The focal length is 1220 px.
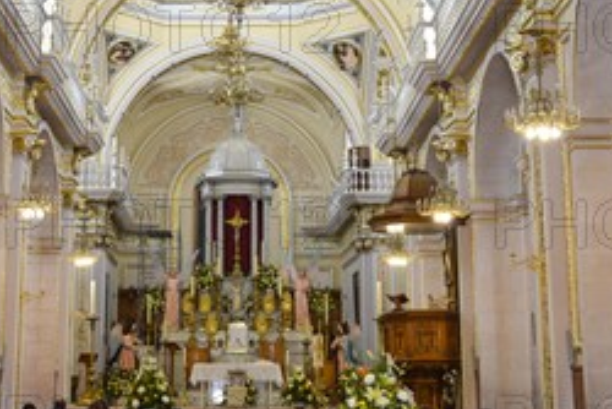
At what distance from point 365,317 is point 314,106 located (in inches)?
336

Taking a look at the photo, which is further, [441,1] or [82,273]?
[82,273]

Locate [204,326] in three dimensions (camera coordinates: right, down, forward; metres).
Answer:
(-2.79, 3.33, 33.58)

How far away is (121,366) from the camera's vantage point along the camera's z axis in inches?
1066

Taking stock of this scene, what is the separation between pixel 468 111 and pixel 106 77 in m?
15.0

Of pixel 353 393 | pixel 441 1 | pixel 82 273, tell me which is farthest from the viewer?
pixel 82 273

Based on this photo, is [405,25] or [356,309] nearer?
[405,25]

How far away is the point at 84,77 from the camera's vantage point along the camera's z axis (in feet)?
87.8

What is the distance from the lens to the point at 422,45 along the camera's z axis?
20997mm

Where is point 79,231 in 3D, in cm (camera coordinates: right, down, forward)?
(-527, 63, 2822)

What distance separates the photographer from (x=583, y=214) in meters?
12.0

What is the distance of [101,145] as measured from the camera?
27.4 m

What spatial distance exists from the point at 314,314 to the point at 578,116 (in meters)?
25.0

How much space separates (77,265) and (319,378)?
9.49m

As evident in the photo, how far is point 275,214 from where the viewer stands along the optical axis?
38493mm

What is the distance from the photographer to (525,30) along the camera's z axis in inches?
508

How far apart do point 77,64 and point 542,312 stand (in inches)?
576

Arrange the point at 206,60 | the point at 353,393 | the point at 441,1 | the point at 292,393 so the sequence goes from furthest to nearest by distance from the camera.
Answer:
the point at 206,60 → the point at 292,393 → the point at 441,1 → the point at 353,393

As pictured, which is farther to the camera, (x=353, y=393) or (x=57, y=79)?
(x=57, y=79)

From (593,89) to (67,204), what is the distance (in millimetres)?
14118

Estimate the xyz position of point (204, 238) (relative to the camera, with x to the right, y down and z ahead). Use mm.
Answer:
(-3117, 1038, 37352)

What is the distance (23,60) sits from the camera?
17.7 m

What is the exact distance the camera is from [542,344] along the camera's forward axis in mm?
13016
